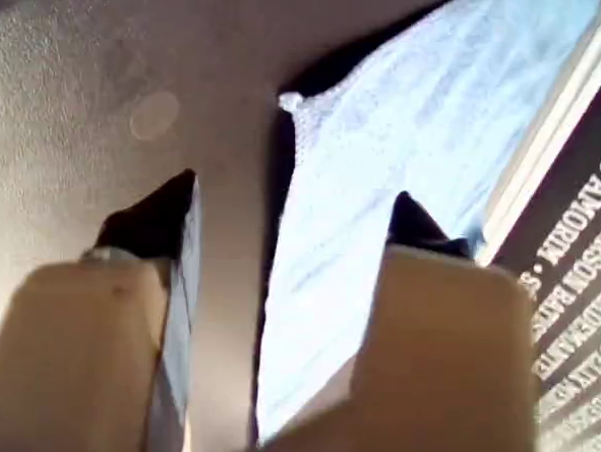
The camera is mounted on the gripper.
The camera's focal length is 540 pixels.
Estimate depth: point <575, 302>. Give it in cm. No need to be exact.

Roughly 73 cm from the viewpoint.

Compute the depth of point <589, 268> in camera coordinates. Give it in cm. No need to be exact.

The depth is 69 cm.

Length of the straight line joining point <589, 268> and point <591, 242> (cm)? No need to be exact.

About 4 cm apart.

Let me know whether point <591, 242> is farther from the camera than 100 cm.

No.

